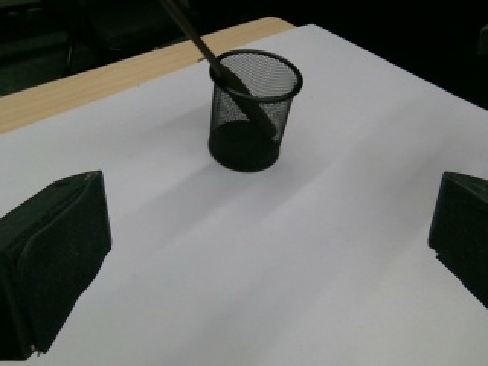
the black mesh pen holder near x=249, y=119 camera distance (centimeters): 31.1
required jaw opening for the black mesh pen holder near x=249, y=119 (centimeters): 7.4
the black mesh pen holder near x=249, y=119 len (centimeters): 12.6
